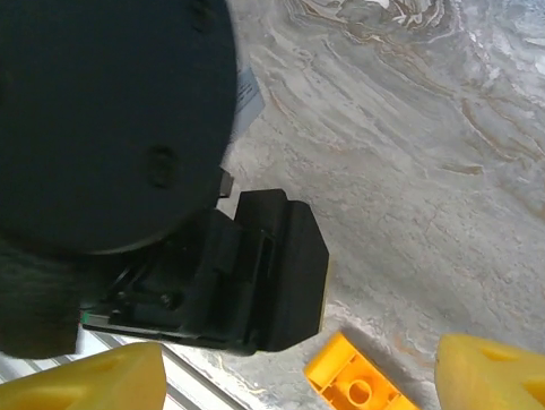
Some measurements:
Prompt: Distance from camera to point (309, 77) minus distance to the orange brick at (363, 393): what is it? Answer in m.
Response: My estimate is 0.079 m.

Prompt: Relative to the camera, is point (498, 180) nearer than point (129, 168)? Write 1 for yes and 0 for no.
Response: 0

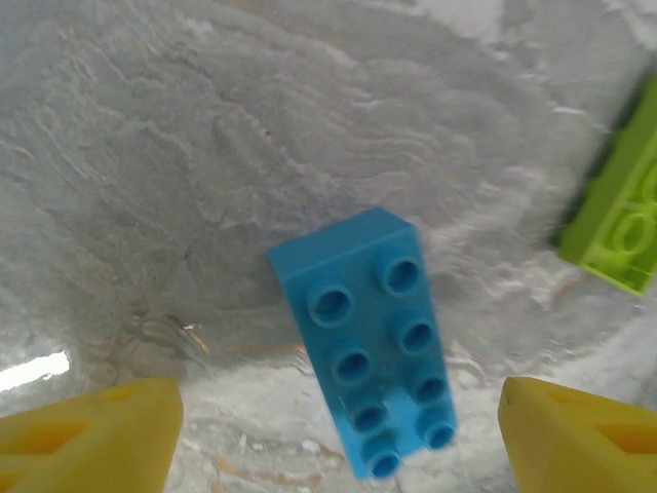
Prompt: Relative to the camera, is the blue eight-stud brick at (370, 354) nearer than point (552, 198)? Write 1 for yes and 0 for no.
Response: 1

